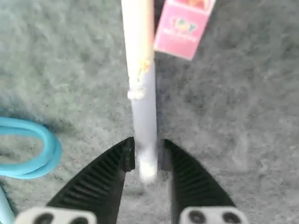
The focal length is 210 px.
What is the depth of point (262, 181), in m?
0.143
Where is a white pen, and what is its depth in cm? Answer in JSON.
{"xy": [139, 69], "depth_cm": 9.6}
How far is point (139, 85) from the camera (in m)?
0.102
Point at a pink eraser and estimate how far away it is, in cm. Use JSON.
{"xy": [185, 20], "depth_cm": 7.8}
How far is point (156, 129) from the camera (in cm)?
12.3
